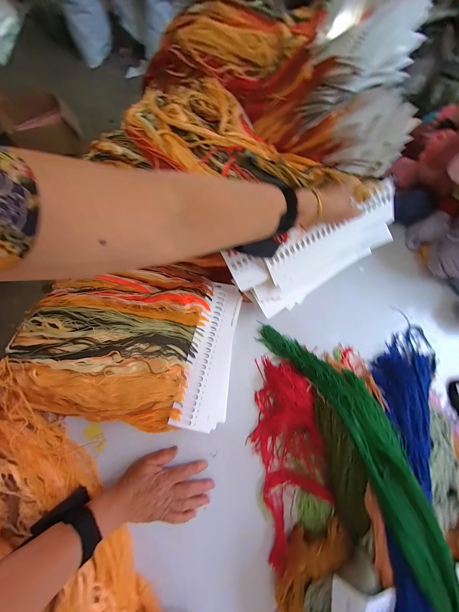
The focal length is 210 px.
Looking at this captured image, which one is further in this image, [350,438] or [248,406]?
[248,406]

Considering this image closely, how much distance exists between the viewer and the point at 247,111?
1.635 ft

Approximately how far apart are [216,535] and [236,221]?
0.529 meters

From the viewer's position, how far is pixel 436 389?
44.8cm

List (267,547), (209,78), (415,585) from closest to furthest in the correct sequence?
(415,585), (267,547), (209,78)

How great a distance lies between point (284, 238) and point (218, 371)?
0.888 ft

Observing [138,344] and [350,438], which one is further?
[138,344]

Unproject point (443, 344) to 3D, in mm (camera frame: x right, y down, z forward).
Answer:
(484, 88, 476)

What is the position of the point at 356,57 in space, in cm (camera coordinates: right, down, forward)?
(23.3, -45.7, 38.6)

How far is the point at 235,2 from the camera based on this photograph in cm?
45.1

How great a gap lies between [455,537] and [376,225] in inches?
21.46

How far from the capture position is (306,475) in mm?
383

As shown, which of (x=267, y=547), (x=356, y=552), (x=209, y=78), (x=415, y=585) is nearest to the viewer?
(x=415, y=585)

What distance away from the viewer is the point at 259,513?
1.255ft

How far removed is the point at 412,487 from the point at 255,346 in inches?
12.37

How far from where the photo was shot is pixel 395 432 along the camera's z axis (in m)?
0.359

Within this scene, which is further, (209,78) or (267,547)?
(209,78)

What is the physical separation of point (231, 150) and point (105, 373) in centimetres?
50.9

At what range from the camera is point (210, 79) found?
47.9 cm

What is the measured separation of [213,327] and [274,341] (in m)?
0.138

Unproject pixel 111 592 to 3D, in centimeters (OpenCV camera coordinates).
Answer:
(-17.5, 42.6, 31.2)

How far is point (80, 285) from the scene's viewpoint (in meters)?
0.461

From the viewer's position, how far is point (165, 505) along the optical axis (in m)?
0.356
